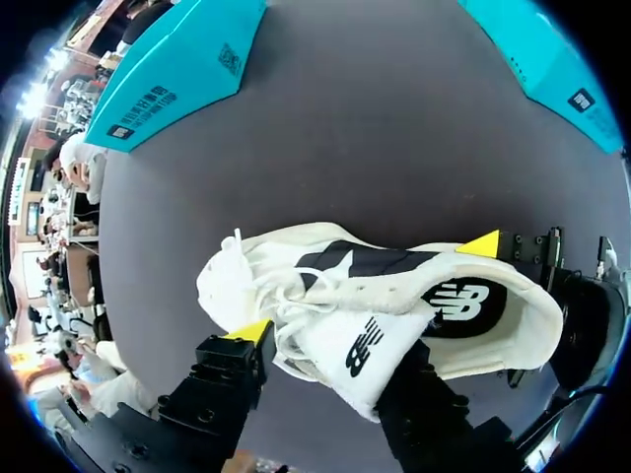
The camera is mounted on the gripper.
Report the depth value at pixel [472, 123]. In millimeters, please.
Roughly 146 millimeters
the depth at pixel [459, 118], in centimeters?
Roughly 15.1 centimeters
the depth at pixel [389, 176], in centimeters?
Roughly 17.6 centimeters
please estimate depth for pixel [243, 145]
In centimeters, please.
Roughly 21.7 centimeters
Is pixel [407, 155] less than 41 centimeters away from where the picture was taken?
Yes
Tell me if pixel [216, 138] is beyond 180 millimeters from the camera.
Yes
